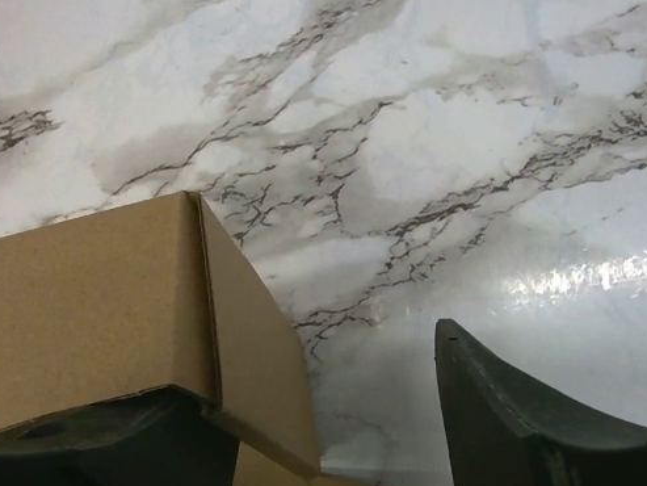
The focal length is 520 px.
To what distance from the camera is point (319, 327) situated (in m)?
0.193

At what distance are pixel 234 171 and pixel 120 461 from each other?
0.510 ft

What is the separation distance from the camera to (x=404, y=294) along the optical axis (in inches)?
7.33

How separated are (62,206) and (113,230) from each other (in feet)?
0.463

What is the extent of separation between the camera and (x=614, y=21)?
0.183 meters

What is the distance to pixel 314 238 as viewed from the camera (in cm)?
20.0

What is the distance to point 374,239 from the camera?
193 mm

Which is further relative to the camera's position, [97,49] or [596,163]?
[97,49]

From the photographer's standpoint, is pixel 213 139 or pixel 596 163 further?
pixel 213 139

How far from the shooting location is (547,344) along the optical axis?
0.169 metres

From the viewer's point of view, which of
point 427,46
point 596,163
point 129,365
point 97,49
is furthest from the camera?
point 97,49

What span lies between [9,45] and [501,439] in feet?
0.933

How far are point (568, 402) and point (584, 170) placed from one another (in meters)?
0.120

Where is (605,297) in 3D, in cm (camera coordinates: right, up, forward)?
(9.6, -1.8, 16.7)

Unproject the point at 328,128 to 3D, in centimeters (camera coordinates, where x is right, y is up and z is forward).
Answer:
(0.2, 4.5, 20.7)

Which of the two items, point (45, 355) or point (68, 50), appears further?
point (68, 50)

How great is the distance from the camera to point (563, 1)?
0.190m

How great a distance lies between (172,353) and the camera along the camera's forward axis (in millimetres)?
94

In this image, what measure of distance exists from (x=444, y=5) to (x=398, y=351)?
13.6 cm

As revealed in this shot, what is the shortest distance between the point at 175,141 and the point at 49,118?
0.067 meters

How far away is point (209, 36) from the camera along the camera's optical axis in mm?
231

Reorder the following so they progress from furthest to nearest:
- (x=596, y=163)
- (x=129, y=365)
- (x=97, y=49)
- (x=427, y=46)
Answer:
1. (x=97, y=49)
2. (x=427, y=46)
3. (x=596, y=163)
4. (x=129, y=365)

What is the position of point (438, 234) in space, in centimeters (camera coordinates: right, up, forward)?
(4.2, 0.3, 18.7)
